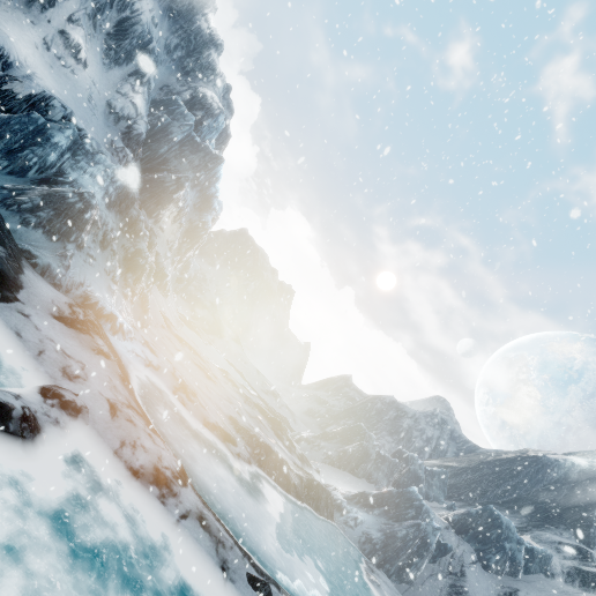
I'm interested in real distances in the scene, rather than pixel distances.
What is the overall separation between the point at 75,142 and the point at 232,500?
16.9 m

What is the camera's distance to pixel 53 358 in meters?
8.52

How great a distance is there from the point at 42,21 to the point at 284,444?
108 ft

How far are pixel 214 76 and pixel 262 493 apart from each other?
138ft

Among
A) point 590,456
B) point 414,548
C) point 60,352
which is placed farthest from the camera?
point 590,456

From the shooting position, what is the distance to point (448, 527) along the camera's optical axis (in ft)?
103

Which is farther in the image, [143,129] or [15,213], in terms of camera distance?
[143,129]

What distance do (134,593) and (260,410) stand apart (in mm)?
27145

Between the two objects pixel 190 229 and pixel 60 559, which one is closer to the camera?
pixel 60 559

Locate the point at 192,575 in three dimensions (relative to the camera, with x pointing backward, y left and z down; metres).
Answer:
(-6.92, 2.11, 5.53)

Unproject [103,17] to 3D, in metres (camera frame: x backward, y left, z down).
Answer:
(-27.89, 14.31, -20.33)

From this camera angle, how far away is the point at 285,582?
1076cm

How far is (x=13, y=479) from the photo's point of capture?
522 cm

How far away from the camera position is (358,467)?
132ft

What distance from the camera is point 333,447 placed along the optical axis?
41.5 metres

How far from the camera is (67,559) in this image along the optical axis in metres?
5.04

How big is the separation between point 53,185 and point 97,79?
55.3ft

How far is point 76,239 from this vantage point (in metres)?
14.9

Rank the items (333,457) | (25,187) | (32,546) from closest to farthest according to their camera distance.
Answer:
(32,546) < (25,187) < (333,457)

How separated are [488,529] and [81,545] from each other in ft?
120

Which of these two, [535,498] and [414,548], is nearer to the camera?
[414,548]

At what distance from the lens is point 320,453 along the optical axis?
131 ft

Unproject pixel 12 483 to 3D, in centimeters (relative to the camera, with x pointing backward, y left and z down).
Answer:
(-517, 426, 276)
